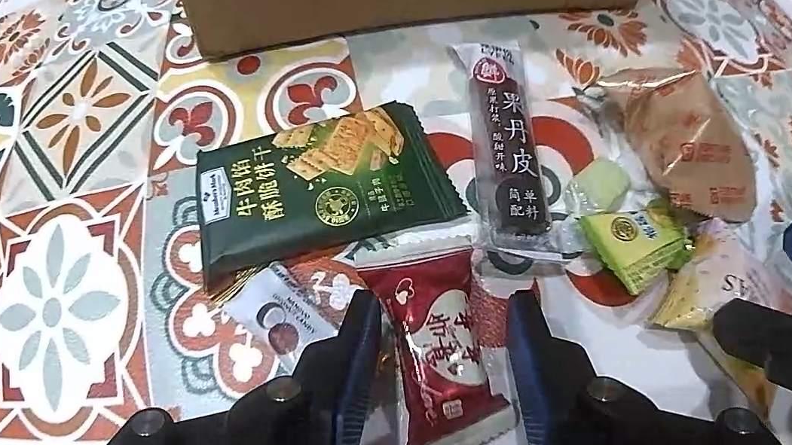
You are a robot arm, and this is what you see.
Question: Which direction, left or right as seen by the camera, moves the small white candy packet at (279,322) horizontally farther from the red packet at (441,345)? Format: JSON
Answer: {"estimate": "left"}

Question: Scanning the photo from top to bottom, do you reach the dark fruit-leather bar after the small white candy packet at (279,322)? Format: JSON
Answer: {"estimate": "no"}

Question: In the camera image, which way should you not move to go from the red packet at (441,345) toward the small white candy packet at (279,322), left or right? Format: JSON
Answer: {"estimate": "right"}

